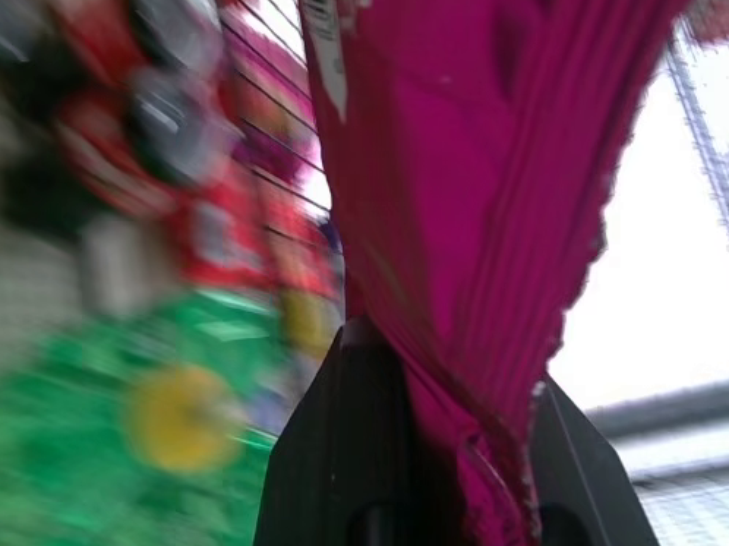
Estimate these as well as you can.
please estimate depth for pixel [350, 448]
Options: 122 millimetres | 61 millimetres | 86 millimetres
61 millimetres
What's the z-distance of pixel [315, 485] from the camera?
Options: 27 millimetres | 60 millimetres | 40 millimetres | 88 millimetres
60 millimetres
Pixel [359, 391] closer than 30 millimetres to the lens?
Options: No | Yes
No
What depth would a depth sensor at the camera report for pixel [442, 453]?
Options: 132 millimetres | 270 millimetres | 553 millimetres | 64 millimetres
64 millimetres
Next, the distance between pixel [387, 453] and pixel [442, 453].
7 millimetres
Using depth, how far is pixel [315, 485] from pixel [584, 511]?
Options: 14 millimetres | 28 millimetres
28 millimetres
how far away is pixel [387, 453] from the camera in this shot
Options: 61 millimetres | 31 millimetres | 121 millimetres
61 millimetres
